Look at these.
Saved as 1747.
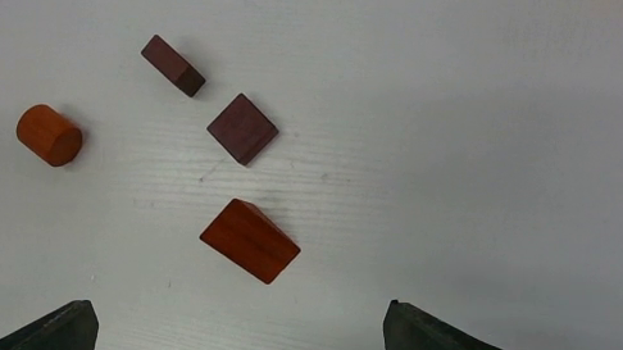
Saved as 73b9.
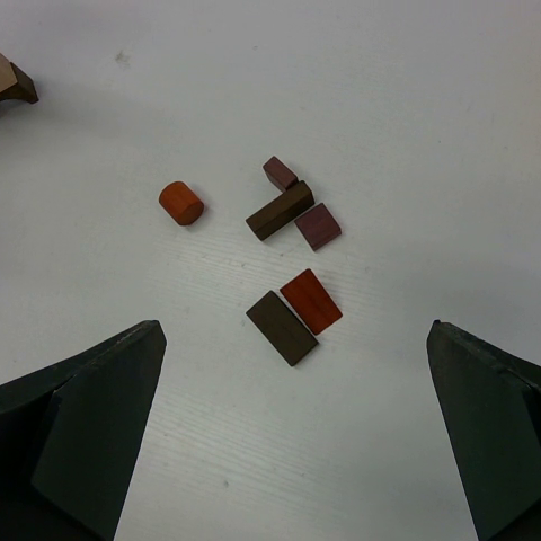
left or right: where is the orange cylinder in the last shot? left
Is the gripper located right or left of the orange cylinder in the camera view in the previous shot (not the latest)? right
